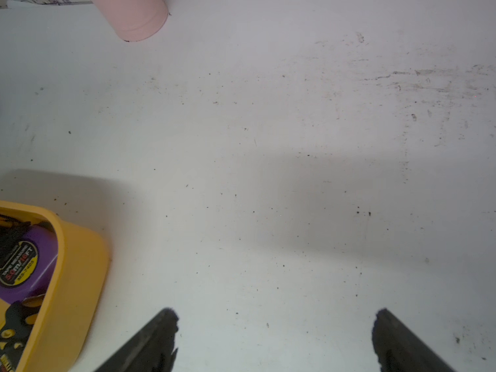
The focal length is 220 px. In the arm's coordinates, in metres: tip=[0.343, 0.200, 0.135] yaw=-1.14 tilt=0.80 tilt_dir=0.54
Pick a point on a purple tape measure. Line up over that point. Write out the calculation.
Purple tape measure: at (19, 279)
Spot straight below the gripper: (285, 296)
Offset right in the picture: about -0.257 m
Offset up in the picture: about 0.011 m
Picture right, in the arm's axes = (cos(yaw), sin(yaw)) = (cos(-1.14), sin(-1.14)) = (0.418, -0.909)
Picture up, in the arm's axes = (-sin(yaw), cos(yaw)) = (0.909, 0.418)
Move = offset right * picture right + offset up * picture up = -0.257 * (0.418, -0.909) + 0.011 * (0.909, 0.418) = (-0.097, 0.238) m
Goal = tip + move = (0.343, 0.200) + (-0.097, 0.238) = (0.246, 0.438) m
Length of the move = sqrt((-0.097)^2 + 0.238^2) = 0.257 m
Lined up before moving (within 0.02 m)? 0.257 >= 0.02, so no
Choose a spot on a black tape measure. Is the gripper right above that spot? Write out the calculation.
Black tape measure: at (15, 343)
Spot straight below the gripper: (285, 296)
Offset right in the picture: about -0.231 m
Offset up in the picture: about -0.037 m
Picture right, in the arm's axes = (cos(yaw), sin(yaw)) = (cos(-1.14), sin(-1.14)) = (0.418, -0.909)
Picture up, in the arm's axes = (-sin(yaw), cos(yaw)) = (0.909, 0.418)
Move = offset right * picture right + offset up * picture up = -0.231 * (0.418, -0.909) + (-0.037) * (0.909, 0.418) = (-0.130, 0.195) m
Goal = tip + move = (0.343, 0.200) + (-0.130, 0.195) = (0.213, 0.395) m
Length of the move = sqrt((-0.130)^2 + 0.195^2) = 0.234 m
Lined up (within 0.02 m)? 0.234 >= 0.02, so no
